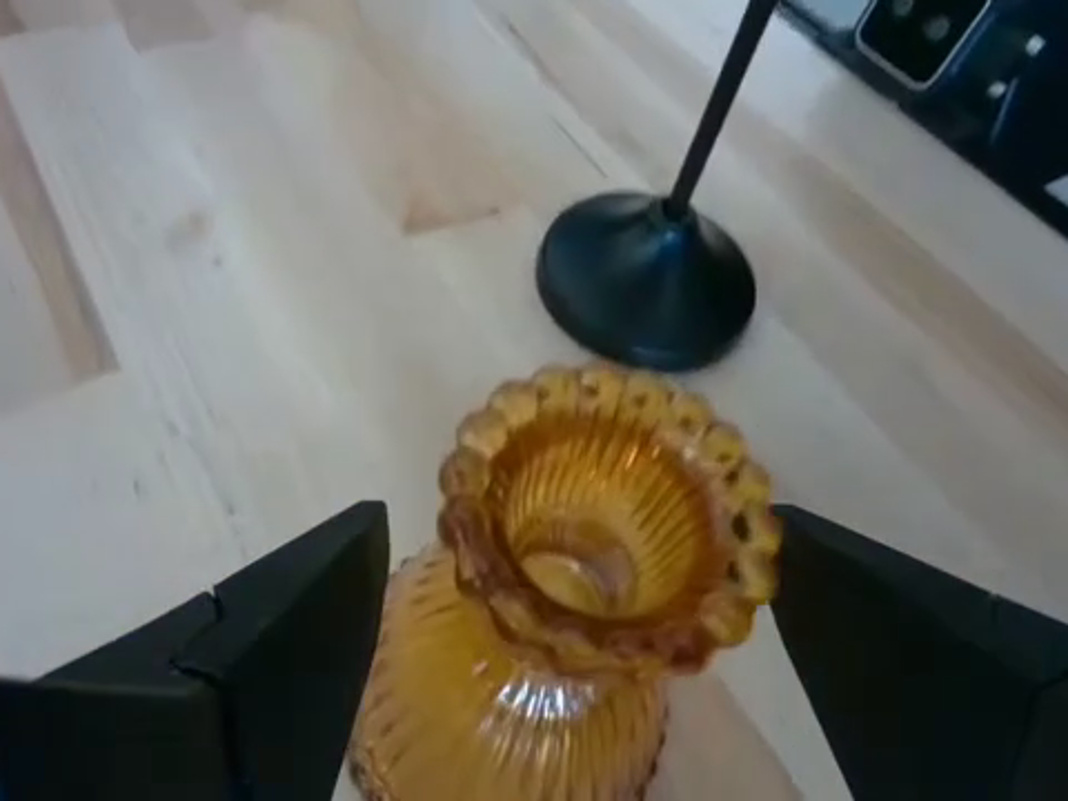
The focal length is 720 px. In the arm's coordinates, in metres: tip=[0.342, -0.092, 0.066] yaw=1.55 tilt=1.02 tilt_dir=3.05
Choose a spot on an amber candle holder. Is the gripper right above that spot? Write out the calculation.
Amber candle holder: at (592, 577)
Going straight down, the gripper lands at: (580, 533)
Offset right in the image ≈ 0.000 m
Offset up in the image ≈ -0.010 m
Image right, in the arm's axes = (cos(yaw), sin(yaw)) = (cos(1.55), sin(1.55)) = (0.021, 1.000)
Image up, in the arm's axes = (-sin(yaw), cos(yaw)) = (-1.000, 0.021)
Move = offset right × image right + offset up × image up = 0.000 × (0.021, 1.000) + (-0.010) × (-1.000, 0.021) = (0.010, 0.000) m
Target = tip + move = (0.342, -0.092) + (0.010, 0.000) = (0.352, -0.092) m
Distance to move = √(0.010² + 0.000²) = 0.010 m
Lined up (within 0.02 m)? 0.010 < 0.02, so yes
